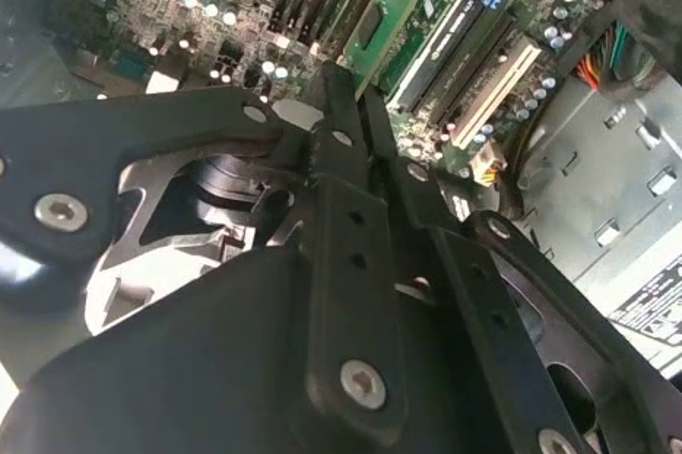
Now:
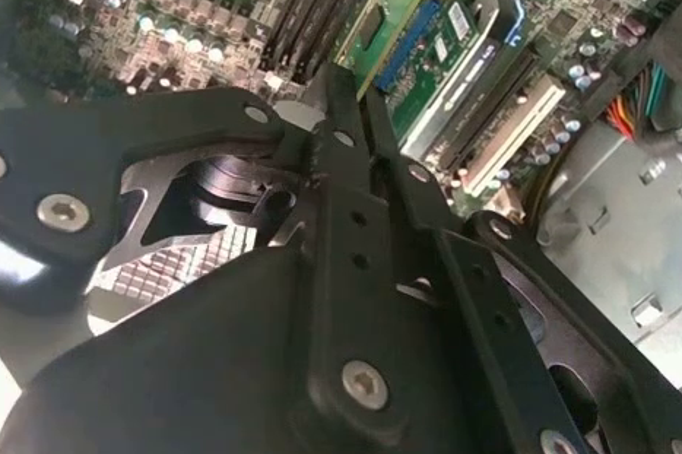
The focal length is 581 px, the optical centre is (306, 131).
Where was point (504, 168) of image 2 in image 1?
[488, 123]
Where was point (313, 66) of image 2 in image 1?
[316, 29]
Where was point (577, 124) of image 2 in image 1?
[553, 82]
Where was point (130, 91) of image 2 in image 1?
[153, 52]
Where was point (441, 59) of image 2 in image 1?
[429, 15]
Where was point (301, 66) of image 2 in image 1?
[306, 29]
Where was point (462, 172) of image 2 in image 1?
[450, 127]
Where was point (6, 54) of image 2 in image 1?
[42, 19]
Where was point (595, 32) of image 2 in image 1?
out of view
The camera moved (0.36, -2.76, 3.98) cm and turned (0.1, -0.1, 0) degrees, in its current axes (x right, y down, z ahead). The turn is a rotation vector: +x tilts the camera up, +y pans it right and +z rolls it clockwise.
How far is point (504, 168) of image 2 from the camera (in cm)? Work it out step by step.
In image 1: (488, 123)
Lens distortion: small
Corrected for the turn = (488, 123) rotated by (-0.1, 0.1, 0) degrees = (489, 124)
Shift in y = 124 - 168 = -44 px
Pixels from centre = 124 - 131 = -7 px
Depth = (focal length * move down - pixels from centre * move ahead) / shift = (581 * (-2.76) - (-7) * 3.98) / (-44) = (-1603.56 - (-27.86)) / (-44) = -1575.7 / (-44) = 35.8 cm
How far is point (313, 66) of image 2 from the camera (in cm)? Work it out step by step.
In image 1: (316, 29)
Lens distortion: small
Corrected for the turn = (316, 29) rotated by (-0.1, 0.1, 0) degrees = (317, 30)
Shift in y = 30 - 66 = -36 px
Pixels from centre = 30 - 131 = -101 px
Depth = (focal length * move down - pixels from centre * move ahead) / shift = (581 * (-2.76) - (-101) * 3.98) / (-36) = (-1603.56 - (-401.98)) / (-36) = -1201.58 / (-36) = 33.4 cm
